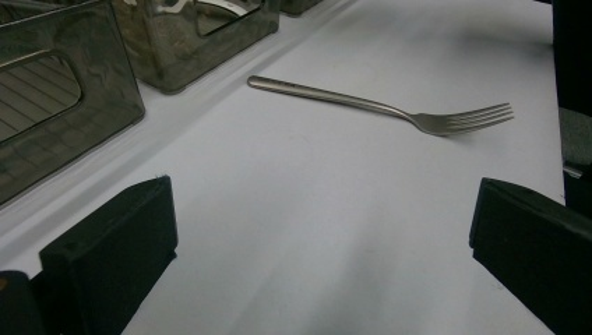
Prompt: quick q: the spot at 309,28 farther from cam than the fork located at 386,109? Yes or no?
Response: yes

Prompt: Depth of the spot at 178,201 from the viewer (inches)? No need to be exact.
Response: approx. 7 in

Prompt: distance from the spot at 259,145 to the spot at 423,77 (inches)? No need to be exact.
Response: approx. 7 in

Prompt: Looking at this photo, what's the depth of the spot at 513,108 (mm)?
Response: approx. 258 mm

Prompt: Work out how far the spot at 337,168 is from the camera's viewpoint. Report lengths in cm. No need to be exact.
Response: approx. 19 cm

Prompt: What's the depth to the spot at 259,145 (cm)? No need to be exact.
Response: approx. 20 cm

